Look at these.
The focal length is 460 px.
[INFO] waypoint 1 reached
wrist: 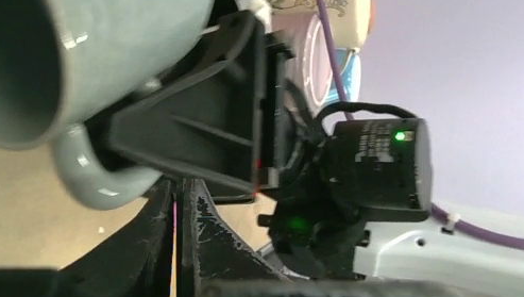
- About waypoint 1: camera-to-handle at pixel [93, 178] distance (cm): 16
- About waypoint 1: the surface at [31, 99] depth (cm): 17
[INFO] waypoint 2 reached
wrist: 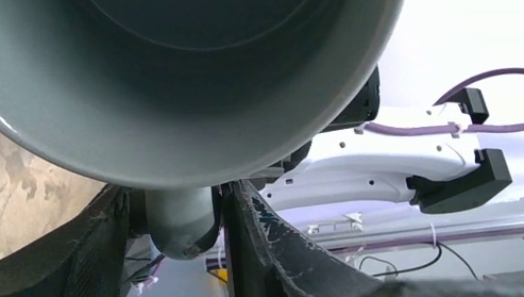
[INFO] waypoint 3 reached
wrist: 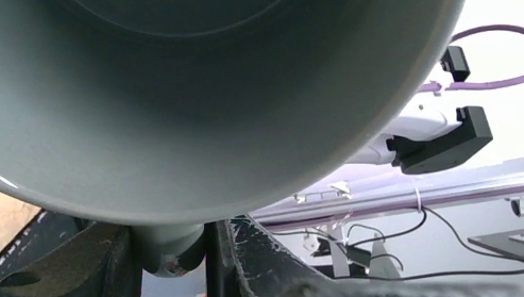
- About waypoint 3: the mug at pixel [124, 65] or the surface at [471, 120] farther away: surface at [471, 120]
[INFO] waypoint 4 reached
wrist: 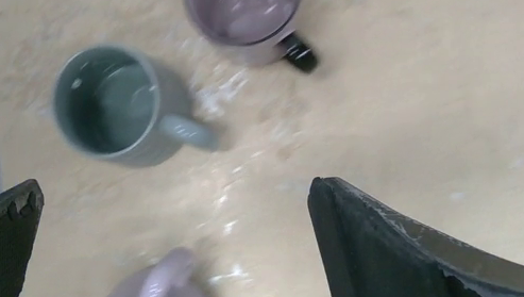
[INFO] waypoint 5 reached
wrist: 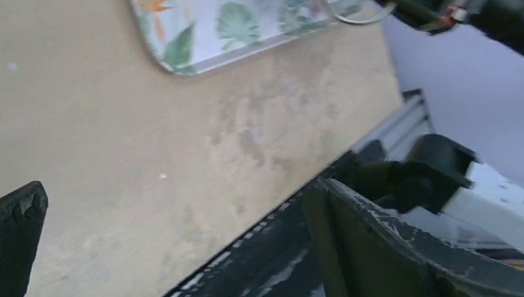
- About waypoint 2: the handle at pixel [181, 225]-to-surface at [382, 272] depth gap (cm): 79
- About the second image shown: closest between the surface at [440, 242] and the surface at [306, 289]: surface at [306, 289]
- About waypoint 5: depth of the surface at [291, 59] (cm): 59
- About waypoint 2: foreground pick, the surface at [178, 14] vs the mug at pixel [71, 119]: mug at pixel [71, 119]
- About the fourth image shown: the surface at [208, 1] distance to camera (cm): 36
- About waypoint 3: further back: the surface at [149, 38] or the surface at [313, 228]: surface at [313, 228]
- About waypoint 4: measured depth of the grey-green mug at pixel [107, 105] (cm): 42
